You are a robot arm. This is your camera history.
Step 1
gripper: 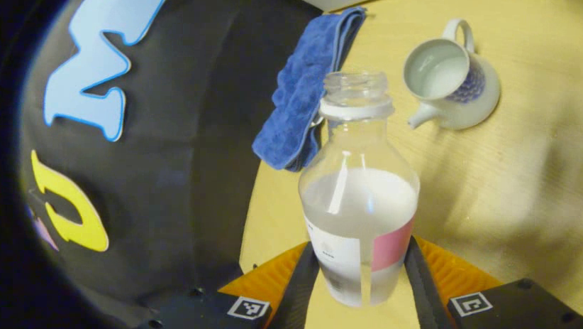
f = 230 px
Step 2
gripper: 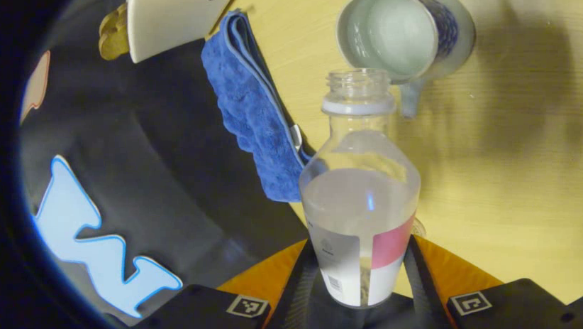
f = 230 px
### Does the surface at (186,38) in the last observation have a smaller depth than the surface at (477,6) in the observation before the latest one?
no

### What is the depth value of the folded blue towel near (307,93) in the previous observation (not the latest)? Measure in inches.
approximately 14.9 in

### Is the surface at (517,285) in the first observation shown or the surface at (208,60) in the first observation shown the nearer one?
the surface at (517,285) in the first observation shown

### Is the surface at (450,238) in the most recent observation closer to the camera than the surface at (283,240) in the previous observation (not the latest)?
yes

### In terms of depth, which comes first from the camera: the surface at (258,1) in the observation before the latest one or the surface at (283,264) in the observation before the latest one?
the surface at (283,264) in the observation before the latest one

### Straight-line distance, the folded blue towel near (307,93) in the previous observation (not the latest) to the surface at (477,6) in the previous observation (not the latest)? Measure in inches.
approximately 12.3 in

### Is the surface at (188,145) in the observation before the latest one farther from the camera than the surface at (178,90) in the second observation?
yes

